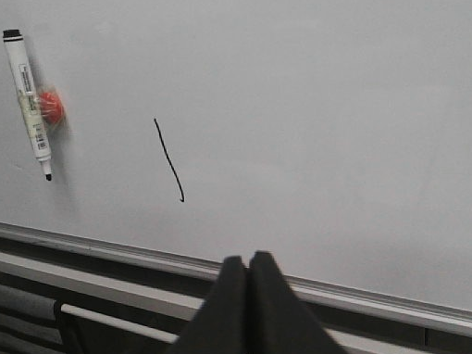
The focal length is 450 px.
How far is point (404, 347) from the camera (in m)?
0.364
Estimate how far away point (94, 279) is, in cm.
50.8
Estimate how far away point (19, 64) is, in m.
0.388
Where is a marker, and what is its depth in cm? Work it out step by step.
Pixel: (28, 99)
Opposite edges: (10, 30), (48, 180)
Size in the image = sqrt((48 - 10)^2 + (180 - 30)^2) = 155 px
Actual size: about 13.6 cm
Depth = focal length * actual size / size in the image = 450 * 13.6 / 155 = 39.5 cm
